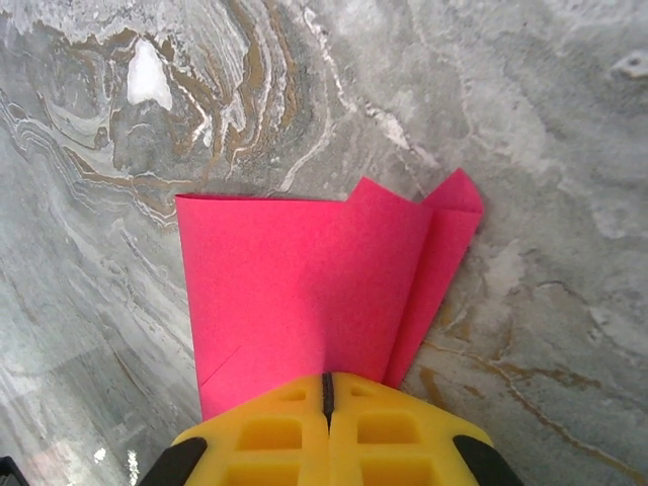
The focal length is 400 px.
depth of pixel (x=278, y=230)
In metres, please. about 0.092 meters
depth of the paper @ (x=304, y=284)
In metres, please. about 0.091 meters
depth of pixel (x=438, y=325)
In metres, please. about 0.077 meters
depth of pixel (x=385, y=60)
In metres, please. about 0.071 meters
depth of pixel (x=506, y=150)
In metres, please. about 0.063 meters
depth of pixel (x=222, y=75)
In metres, please. about 0.094 meters
how far pixel (x=278, y=230) from the paper @ (x=304, y=284)
In metres, please. about 0.014 meters
How far does the camera sit from pixel (x=587, y=298)? In metres, please. about 0.061 meters
